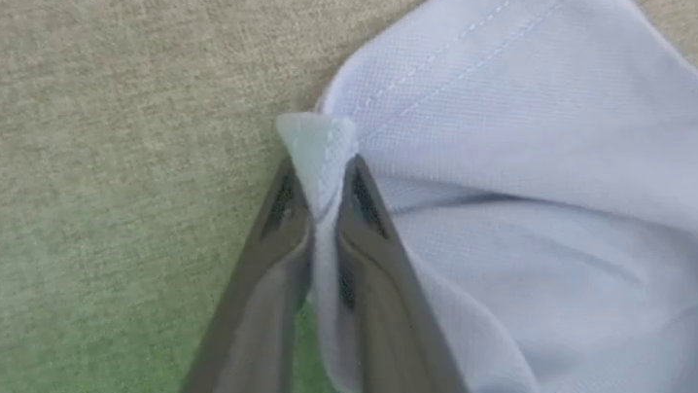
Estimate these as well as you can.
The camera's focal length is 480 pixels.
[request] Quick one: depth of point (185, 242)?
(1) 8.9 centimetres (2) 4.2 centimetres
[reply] 1
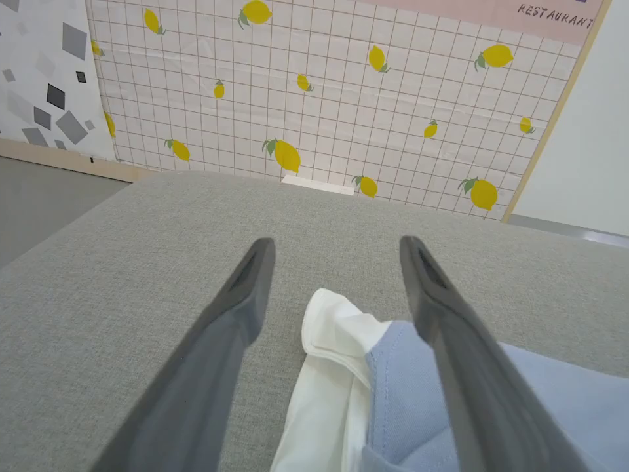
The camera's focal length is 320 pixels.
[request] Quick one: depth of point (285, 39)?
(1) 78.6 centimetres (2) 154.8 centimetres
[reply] 1
